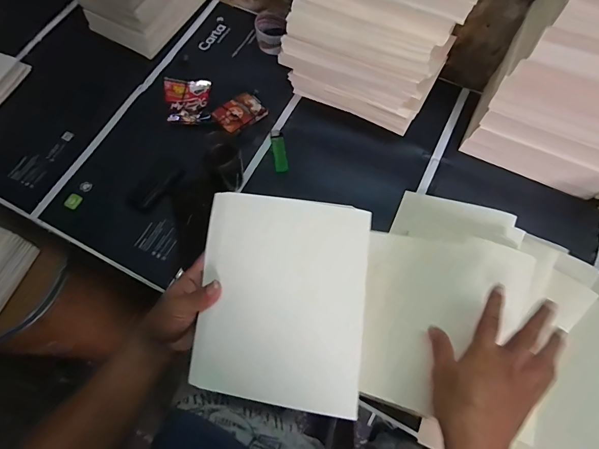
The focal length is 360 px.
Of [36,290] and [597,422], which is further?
[36,290]

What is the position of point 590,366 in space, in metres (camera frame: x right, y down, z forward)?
(0.353, 0.173, 0.448)

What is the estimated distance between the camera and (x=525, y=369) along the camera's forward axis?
35.9cm

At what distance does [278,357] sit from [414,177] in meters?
0.400

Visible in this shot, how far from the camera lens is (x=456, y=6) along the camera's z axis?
1.506ft

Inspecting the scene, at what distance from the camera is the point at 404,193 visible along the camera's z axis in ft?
2.003

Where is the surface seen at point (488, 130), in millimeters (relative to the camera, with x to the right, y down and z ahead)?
(300, -149, 578)

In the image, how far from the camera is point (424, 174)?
627 millimetres

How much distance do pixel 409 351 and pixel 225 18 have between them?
75.2cm

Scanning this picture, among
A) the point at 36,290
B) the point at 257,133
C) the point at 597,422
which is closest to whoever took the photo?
the point at 597,422

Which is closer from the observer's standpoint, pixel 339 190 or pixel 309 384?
pixel 309 384

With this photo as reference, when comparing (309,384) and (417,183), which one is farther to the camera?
(417,183)

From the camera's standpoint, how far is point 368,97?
22.43 inches

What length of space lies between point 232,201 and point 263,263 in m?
0.080

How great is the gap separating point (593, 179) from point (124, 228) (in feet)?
2.483

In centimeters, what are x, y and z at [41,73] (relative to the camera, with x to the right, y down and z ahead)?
(-56.0, -32.8, 74.6)

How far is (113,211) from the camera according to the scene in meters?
0.594

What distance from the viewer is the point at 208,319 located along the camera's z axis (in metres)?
0.389

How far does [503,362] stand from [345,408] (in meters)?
0.160

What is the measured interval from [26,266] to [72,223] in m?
0.293

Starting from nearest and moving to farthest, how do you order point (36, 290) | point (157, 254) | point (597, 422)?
point (597, 422), point (157, 254), point (36, 290)

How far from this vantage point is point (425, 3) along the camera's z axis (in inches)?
18.74

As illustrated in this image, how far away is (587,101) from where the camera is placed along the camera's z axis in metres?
0.483
